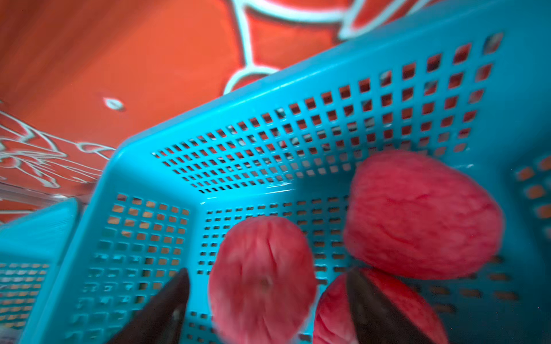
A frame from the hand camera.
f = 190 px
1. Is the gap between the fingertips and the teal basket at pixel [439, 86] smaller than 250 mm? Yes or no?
yes
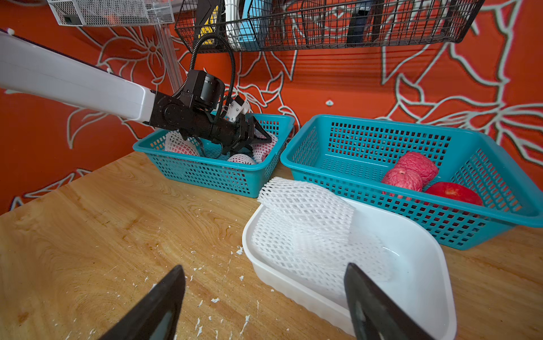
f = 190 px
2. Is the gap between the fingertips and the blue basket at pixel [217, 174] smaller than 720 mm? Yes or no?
yes
